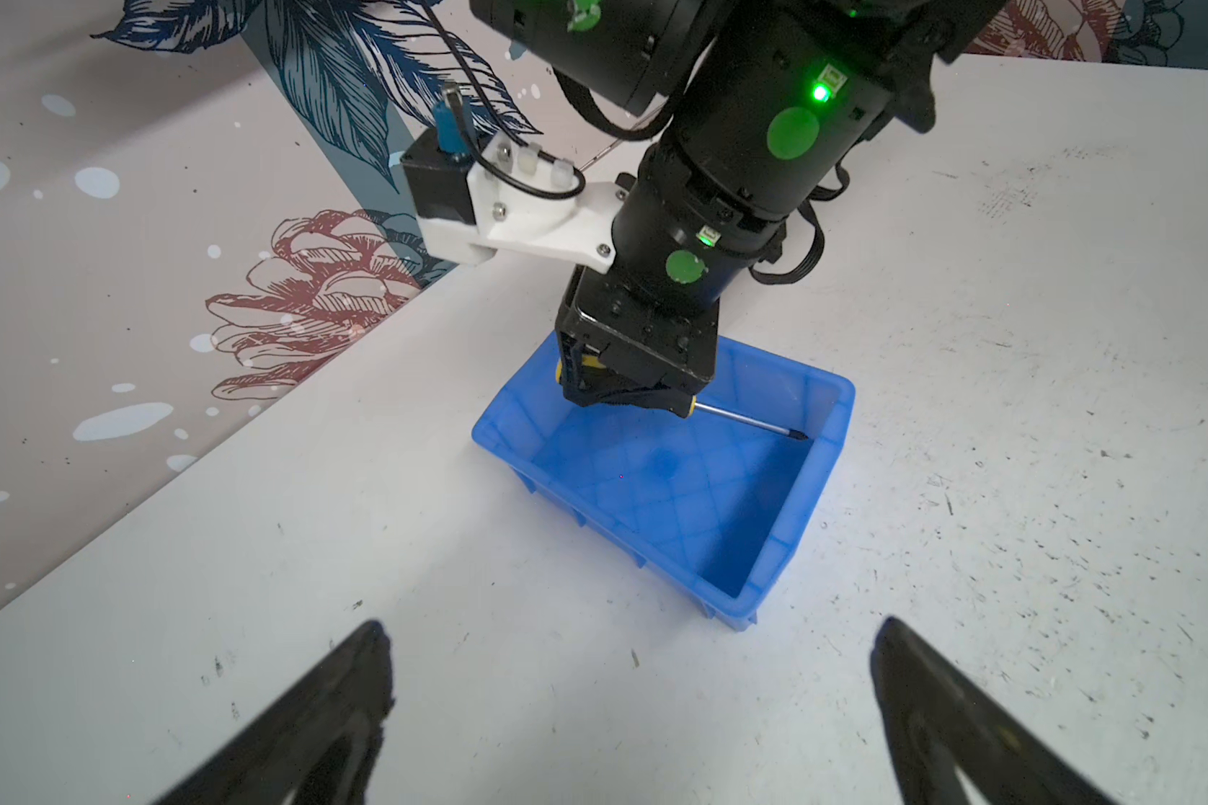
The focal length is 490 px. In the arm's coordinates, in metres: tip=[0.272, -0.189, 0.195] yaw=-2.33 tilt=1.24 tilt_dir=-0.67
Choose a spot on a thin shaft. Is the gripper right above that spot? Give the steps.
Thin shaft: pixel (723, 413)
Where the gripper would land: (725, 768)
Error right in the image ~ 0.027 m
Error up in the image ~ 0.179 m
Image right, in the arm's axes = (cos(yaw), sin(yaw)) = (cos(-2.33), sin(-2.33)) = (-0.688, -0.725)
Image up, in the arm's axes = (-sin(yaw), cos(yaw)) = (0.725, -0.688)
Move = error right * image right + error up * image up = 0.027 * (-0.688, -0.725) + 0.179 * (0.725, -0.688) = (0.111, -0.143) m
Target = tip + move = (0.272, -0.189) + (0.111, -0.143) = (0.383, -0.332) m
Length of the move = sqrt(0.111**2 + (-0.143)**2) = 0.181 m
Lined up (within 0.02 m)? 0.181 >= 0.02, so no
